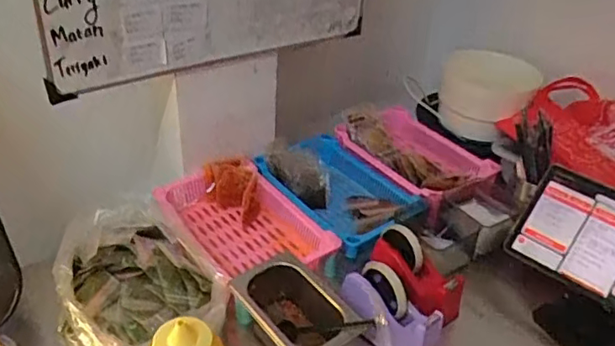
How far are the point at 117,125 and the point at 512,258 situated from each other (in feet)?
2.14

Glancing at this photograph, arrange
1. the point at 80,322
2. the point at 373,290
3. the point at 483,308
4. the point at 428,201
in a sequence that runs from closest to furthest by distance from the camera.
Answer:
the point at 80,322 → the point at 373,290 → the point at 483,308 → the point at 428,201

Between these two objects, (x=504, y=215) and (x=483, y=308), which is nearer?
(x=483, y=308)

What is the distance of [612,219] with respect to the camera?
0.83m

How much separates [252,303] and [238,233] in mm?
237

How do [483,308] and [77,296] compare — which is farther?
[483,308]

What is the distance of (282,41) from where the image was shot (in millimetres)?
1140

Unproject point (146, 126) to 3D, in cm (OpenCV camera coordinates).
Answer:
(-25.3, -7.3, 87.9)

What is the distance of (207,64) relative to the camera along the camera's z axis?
35.65 inches

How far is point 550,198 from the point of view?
0.86 meters

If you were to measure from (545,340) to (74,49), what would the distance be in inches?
31.98

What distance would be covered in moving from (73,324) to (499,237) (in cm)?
63.9

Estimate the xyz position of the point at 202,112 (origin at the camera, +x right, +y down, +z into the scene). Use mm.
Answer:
(-182, -104, 967)

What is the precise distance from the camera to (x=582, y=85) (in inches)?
43.77

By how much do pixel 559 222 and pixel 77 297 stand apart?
0.72 meters

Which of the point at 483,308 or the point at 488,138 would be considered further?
the point at 488,138

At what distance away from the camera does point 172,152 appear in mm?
938

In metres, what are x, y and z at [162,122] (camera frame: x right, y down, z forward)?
(-0.234, -0.082, 0.902)

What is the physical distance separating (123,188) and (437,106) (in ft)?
2.41

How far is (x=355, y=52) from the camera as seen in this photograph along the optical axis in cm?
117.8

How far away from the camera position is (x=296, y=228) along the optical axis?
943 millimetres

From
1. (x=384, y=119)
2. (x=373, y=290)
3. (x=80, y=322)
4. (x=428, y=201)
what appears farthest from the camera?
(x=384, y=119)

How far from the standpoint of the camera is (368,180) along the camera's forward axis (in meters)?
1.10
